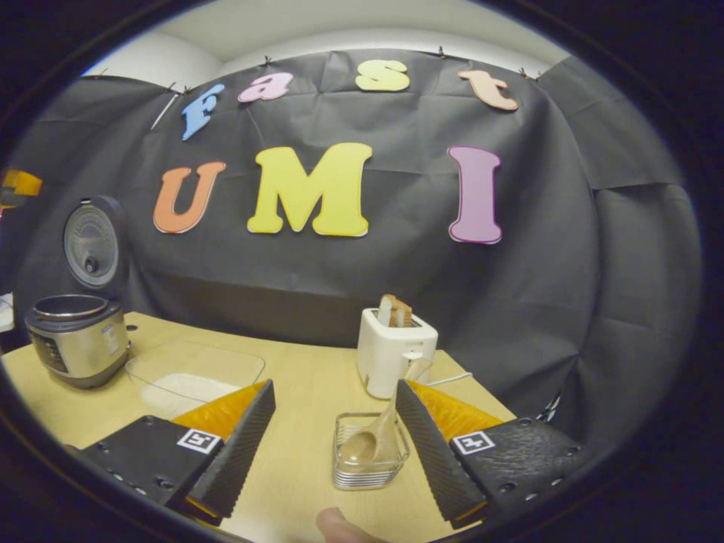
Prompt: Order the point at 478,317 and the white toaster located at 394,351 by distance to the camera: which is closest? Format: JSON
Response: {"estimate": "white toaster located at 394,351"}

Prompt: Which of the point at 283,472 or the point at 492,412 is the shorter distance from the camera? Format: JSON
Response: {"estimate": "point at 283,472"}

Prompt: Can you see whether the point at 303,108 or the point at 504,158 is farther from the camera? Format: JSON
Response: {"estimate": "point at 303,108"}

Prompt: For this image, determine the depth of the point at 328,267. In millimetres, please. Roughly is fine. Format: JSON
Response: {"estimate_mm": 647}

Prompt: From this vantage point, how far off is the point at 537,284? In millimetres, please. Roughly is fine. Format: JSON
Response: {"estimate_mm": 581}

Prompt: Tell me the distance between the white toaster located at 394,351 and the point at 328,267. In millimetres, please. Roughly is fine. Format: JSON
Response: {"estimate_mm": 327}

